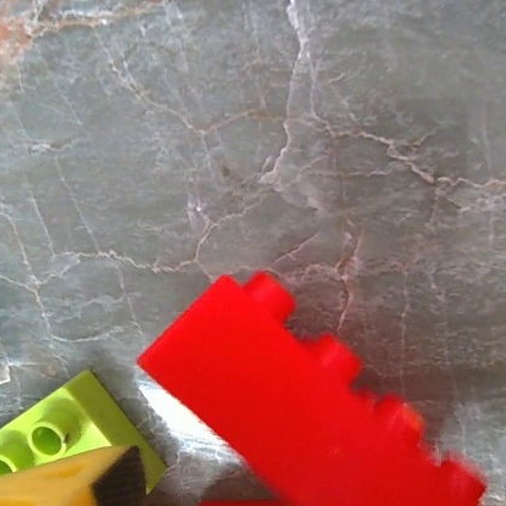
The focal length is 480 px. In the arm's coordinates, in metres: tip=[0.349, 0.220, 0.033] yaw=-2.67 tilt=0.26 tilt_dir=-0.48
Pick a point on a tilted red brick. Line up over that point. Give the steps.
Tilted red brick: pixel (307, 427)
Spot straight below the gripper: (326, 467)
Error right in the picture ≈ -0.002 m
Error up in the picture ≈ 0.013 m
Picture right, in the arm's axes = (cos(yaw), sin(yaw)) = (cos(-2.67), sin(-2.67)) = (-0.891, -0.454)
Picture up, in the arm's axes = (-sin(yaw), cos(yaw)) = (0.454, -0.891)
Move = error right * picture right + error up * picture up = -0.002 * (-0.891, -0.454) + 0.013 * (0.454, -0.891) = (0.008, -0.011) m
Target = tip + move = (0.349, 0.220) + (0.008, -0.011) = (0.357, 0.209) m
Distance to move = sqrt(0.008^2 + (-0.011)^2) = 0.014 m
Lined up to begin with (within 0.02 m)? 0.014 < 0.02, so yes
